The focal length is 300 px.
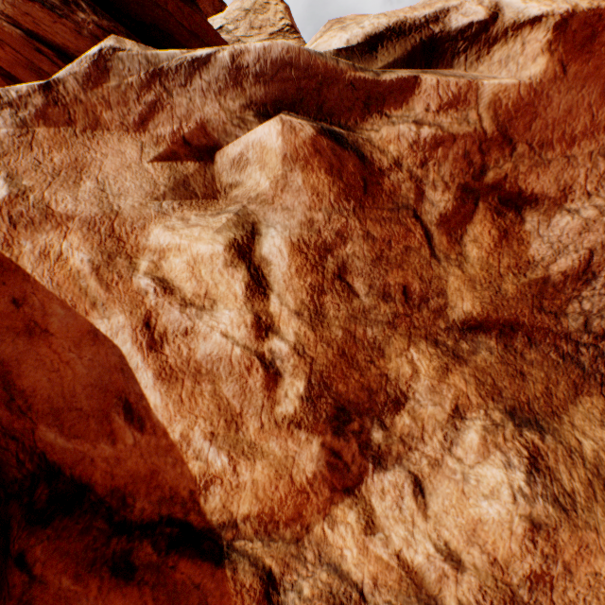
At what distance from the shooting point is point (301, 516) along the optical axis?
12.0 ft

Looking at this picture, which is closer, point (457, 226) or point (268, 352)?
point (268, 352)

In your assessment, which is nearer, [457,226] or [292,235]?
[292,235]

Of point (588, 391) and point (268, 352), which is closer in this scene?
point (268, 352)

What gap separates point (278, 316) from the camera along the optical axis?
3732 mm

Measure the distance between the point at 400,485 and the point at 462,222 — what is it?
11.8ft

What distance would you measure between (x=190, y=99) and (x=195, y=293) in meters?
2.73

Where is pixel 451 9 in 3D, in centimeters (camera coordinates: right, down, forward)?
(200, -392, 405)

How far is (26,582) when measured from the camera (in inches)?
120

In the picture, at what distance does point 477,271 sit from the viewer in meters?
4.21

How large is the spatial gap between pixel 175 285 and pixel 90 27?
9.12 meters

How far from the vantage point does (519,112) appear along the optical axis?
3838 millimetres

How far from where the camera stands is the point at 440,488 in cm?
382

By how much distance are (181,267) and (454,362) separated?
3.78 metres

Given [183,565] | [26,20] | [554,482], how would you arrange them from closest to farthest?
[183,565] → [554,482] → [26,20]

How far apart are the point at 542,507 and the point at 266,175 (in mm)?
5326

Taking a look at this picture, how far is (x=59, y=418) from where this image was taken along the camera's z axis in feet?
11.7

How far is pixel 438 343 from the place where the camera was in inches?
160

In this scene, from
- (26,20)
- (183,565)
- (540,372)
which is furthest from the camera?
(26,20)

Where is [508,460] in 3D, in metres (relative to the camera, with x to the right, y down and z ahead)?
(2.60, 2.00, 3.83)

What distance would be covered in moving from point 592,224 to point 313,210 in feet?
12.3

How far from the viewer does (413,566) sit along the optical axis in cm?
363

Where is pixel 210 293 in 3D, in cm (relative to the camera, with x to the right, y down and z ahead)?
(-115, -11, 376)
